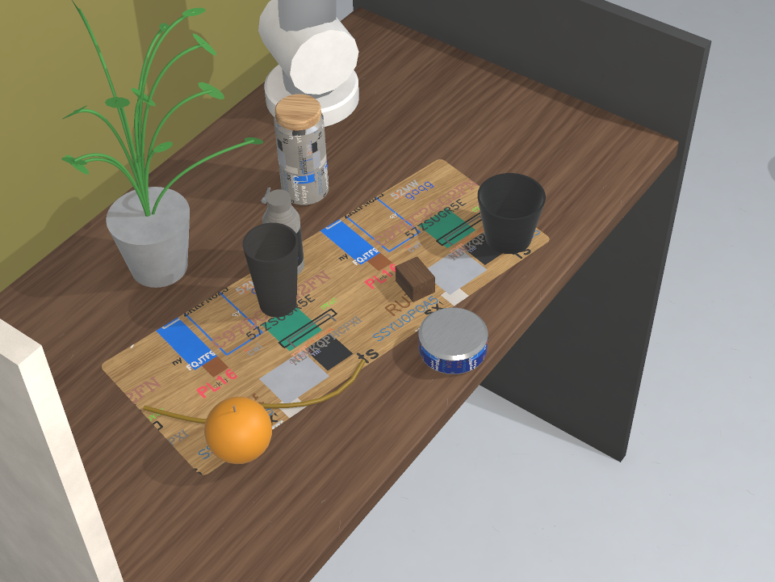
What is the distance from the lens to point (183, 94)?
2017 mm

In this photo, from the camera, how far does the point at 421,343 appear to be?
1.530 meters

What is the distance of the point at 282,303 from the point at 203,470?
9.71 inches

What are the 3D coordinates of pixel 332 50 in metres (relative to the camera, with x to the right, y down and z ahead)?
(-0.078, -0.339, 1.774)

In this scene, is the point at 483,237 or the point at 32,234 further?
the point at 32,234

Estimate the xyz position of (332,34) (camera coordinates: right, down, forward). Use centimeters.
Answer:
(-7.7, -35.8, 175.5)

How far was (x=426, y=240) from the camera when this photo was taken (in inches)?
66.64

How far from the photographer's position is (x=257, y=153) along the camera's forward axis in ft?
5.965

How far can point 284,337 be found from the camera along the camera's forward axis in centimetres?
158.2

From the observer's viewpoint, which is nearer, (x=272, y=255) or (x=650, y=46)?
(x=272, y=255)

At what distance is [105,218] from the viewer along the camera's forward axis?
1.734m

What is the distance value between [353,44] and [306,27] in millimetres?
74

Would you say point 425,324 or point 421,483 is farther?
point 421,483

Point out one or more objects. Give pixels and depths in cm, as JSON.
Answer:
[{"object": "cup", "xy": [510, 204], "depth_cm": 169.3}, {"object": "block", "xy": [415, 279], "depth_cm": 160.6}]

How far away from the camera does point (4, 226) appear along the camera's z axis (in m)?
1.808

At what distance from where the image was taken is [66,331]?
159.7 cm

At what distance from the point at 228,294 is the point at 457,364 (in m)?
0.325

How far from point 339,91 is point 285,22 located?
14.4 centimetres
